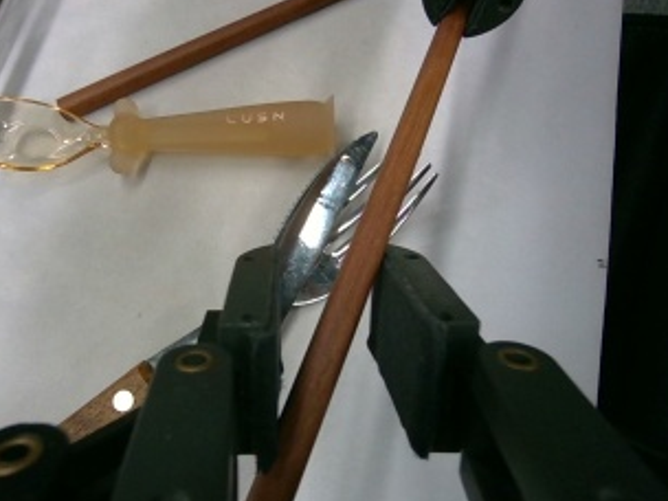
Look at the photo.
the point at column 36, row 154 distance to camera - 16.6 cm
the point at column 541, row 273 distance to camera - 15.9 cm
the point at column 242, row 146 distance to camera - 15.4 cm
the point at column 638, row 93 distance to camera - 20.7 cm
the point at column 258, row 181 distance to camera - 16.6 cm
